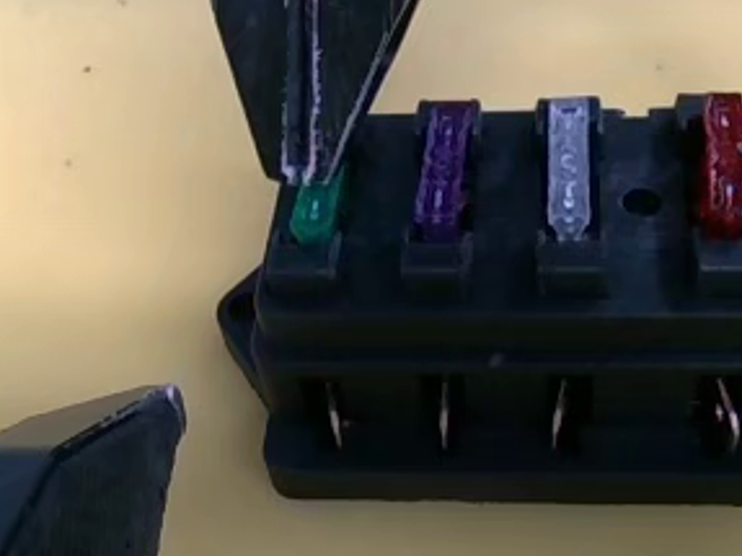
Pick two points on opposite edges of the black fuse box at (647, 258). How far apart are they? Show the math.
Actual size: about 4.8 cm
Opposite edges: (646, 115), (650, 500)
Size in the image = sqrt((650 - 646)^2 + (500 - 115)^2) = 385 px
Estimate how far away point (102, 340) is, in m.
0.149
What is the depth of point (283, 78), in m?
0.107
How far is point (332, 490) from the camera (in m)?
0.128
